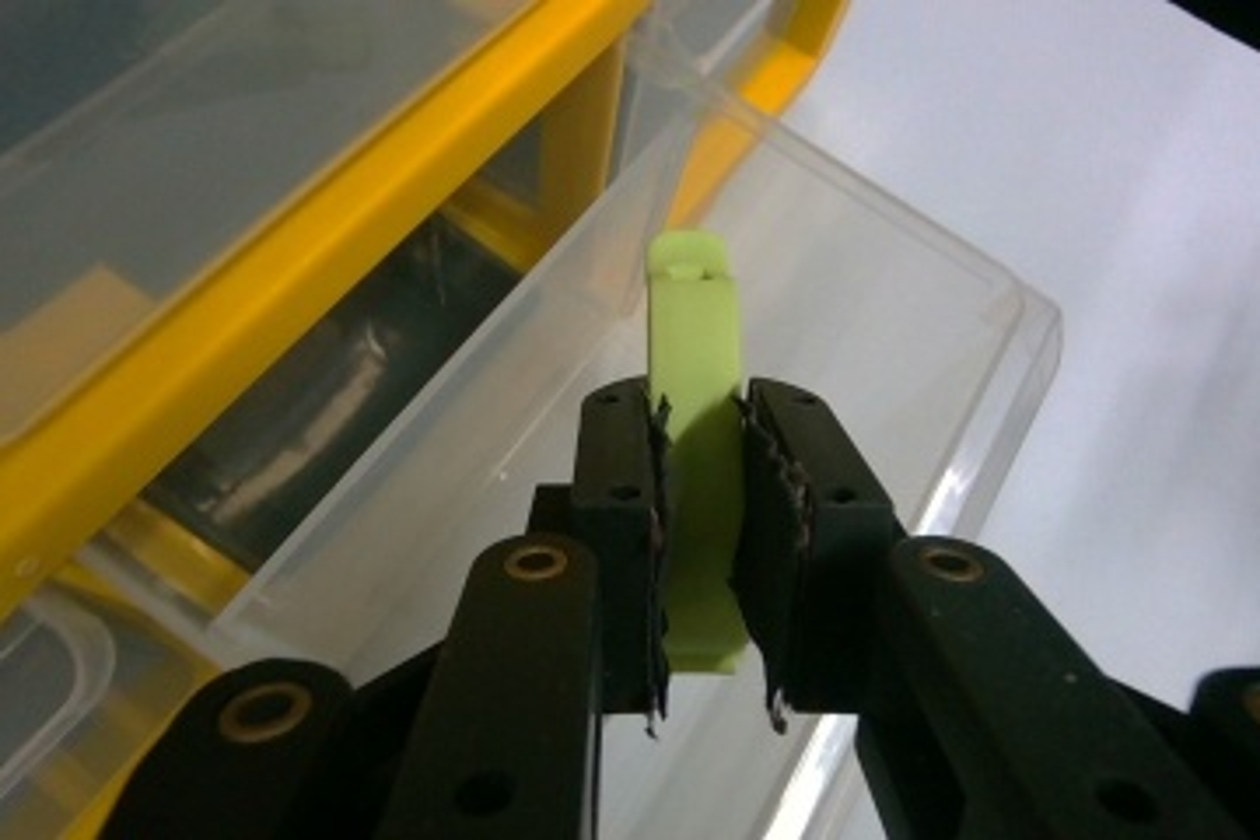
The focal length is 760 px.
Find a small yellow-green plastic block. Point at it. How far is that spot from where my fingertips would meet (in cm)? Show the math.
Where the fingertips would meet: pixel (691, 471), depth ≈ 11.4 cm
Small yellow-green plastic block: pixel (691, 285), depth ≈ 9.8 cm
Ahead = object depth - fingertip depth = 9.8 - 11.4 = -1.6 cm
Right of the fingertips ≈ -0.1 cm
Down from the fingertips ≈ -2.5 cm
Distance = sqrt(ahead^2 + right^2 + down^2) = sqrt((-1.6)^2 + (-0.1)^2 + (-2.5)^2) = 3.0 cm
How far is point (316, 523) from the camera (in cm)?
9.8
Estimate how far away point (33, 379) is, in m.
0.075
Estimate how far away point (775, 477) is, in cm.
8.4
